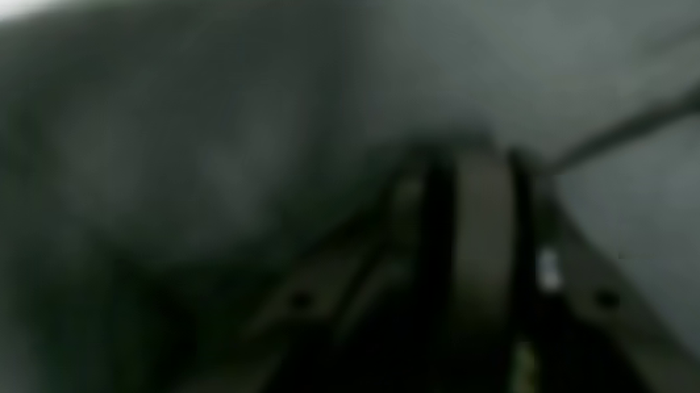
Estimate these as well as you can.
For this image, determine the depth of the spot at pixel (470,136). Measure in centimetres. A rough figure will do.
13

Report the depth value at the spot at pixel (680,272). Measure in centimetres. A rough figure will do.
14

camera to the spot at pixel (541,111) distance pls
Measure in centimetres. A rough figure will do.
13

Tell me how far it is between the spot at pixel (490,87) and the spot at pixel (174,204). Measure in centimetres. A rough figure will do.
6

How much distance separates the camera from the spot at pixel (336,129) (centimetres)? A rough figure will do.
12

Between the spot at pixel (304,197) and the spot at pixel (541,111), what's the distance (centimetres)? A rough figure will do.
5

